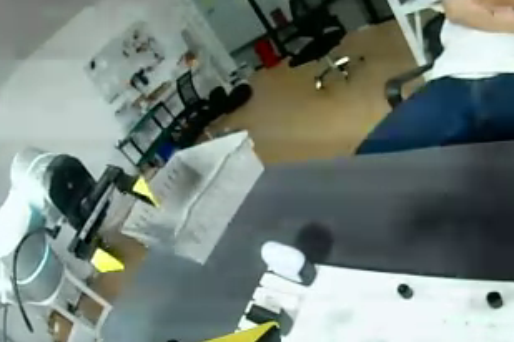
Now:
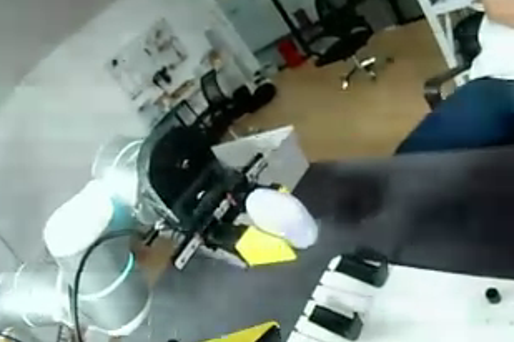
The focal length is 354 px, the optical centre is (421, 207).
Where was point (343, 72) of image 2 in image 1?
[317, 72]
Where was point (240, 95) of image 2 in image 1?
[216, 96]
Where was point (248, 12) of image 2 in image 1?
[225, 12]
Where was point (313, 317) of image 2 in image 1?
[250, 317]
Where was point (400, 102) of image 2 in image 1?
[371, 101]
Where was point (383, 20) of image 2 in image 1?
[356, 20]
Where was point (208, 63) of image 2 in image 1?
[185, 65]
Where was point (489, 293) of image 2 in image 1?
[401, 288]
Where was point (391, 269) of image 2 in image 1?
[318, 269]
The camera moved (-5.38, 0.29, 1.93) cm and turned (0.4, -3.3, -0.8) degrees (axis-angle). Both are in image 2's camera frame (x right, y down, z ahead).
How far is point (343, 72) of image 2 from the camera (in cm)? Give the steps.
Same point in image 1: (317, 72)
Lens distortion: too large to triangulate
Depth by eye ≈ 337.5 cm
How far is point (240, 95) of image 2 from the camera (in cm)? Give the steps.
Same point in image 1: (216, 96)
Lens distortion: too large to triangulate
Depth by eye ≈ 383.9 cm
